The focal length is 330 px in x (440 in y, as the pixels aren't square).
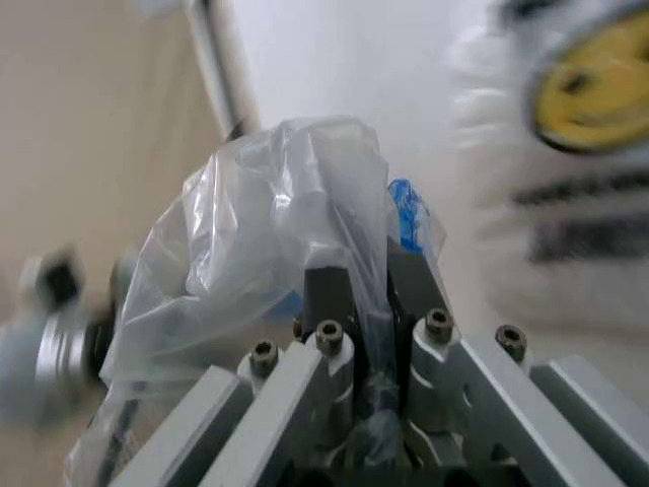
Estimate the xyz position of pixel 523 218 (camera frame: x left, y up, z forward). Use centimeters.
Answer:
(-22.9, 2.2, 37.1)

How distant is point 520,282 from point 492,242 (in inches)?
1.88

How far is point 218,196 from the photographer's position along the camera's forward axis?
14.5 centimetres

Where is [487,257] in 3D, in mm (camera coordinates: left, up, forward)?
(-212, -12, 421)

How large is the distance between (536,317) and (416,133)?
24.2cm

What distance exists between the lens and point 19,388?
0.341 m

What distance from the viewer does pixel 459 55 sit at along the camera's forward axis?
0.377 meters

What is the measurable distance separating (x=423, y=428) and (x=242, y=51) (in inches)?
34.45

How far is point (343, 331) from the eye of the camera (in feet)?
0.316

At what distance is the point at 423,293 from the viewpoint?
0.347 ft

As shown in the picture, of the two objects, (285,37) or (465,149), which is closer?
(465,149)

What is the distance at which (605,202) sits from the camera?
30.8 centimetres

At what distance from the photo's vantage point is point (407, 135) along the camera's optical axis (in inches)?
19.56

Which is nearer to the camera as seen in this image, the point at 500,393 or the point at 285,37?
the point at 500,393

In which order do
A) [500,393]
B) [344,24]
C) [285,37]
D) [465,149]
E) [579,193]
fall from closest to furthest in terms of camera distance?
1. [500,393]
2. [579,193]
3. [465,149]
4. [344,24]
5. [285,37]

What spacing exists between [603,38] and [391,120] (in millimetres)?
267

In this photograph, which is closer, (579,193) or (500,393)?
(500,393)

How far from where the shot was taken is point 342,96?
590 mm

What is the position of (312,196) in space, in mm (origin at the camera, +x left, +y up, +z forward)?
(4, 14, 130)

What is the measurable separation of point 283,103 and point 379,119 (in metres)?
0.297

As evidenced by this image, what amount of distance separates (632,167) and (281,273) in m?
0.330

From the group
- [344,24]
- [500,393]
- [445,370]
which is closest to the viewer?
[500,393]

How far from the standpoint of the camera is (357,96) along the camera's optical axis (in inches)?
22.10
